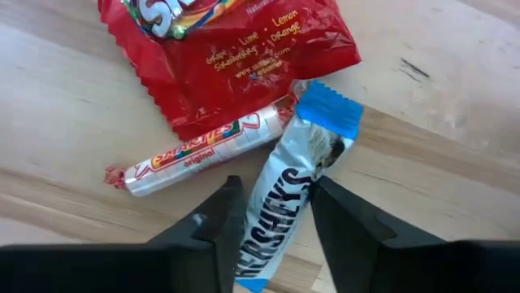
What's the depth to the blue-white bar at x=280, y=207? No need to be exact.

4 in

Range to the pink stick at x=207, y=150? No need to be exact.

4 in

Relative to the TCP, is the pink stick at x=207, y=150 off to the right? Reply YES or NO.

NO

Work out whether, in its camera frame, the gripper shifts up or down to point straight at the pink stick at x=207, y=150.

Up

